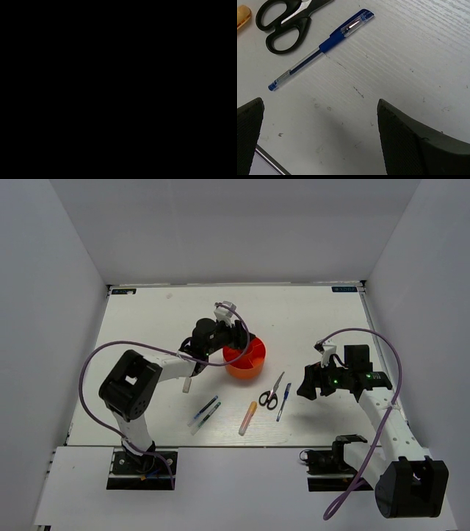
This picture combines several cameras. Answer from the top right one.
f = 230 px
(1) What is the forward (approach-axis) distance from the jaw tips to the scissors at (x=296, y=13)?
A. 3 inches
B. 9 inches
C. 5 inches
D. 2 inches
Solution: C. 5 inches
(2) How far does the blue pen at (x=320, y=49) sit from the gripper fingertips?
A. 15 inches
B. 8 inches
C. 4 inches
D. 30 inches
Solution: C. 4 inches
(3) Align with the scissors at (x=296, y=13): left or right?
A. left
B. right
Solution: A. left
